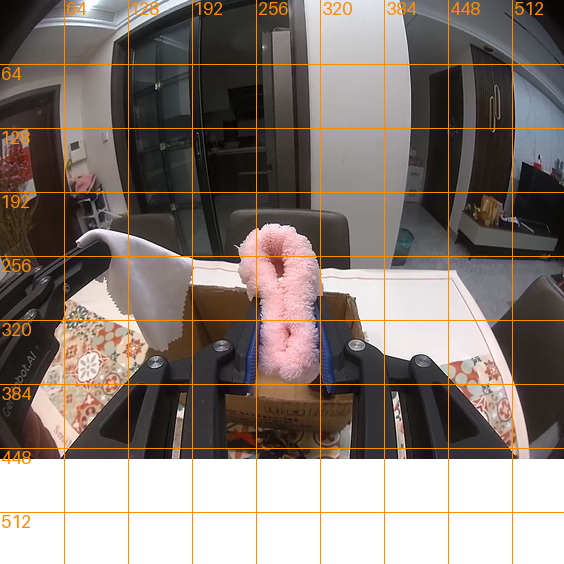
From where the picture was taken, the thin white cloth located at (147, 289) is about 0.13 meters away.
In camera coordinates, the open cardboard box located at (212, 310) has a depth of 0.30 meters.
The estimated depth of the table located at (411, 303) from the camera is 0.42 meters.
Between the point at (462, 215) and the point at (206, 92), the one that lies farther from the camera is the point at (206, 92).
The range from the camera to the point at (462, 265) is 1.59 meters.
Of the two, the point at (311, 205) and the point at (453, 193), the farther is the point at (453, 193).
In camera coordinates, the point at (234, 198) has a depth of 3.32 meters.
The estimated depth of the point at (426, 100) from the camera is 2.46 meters.
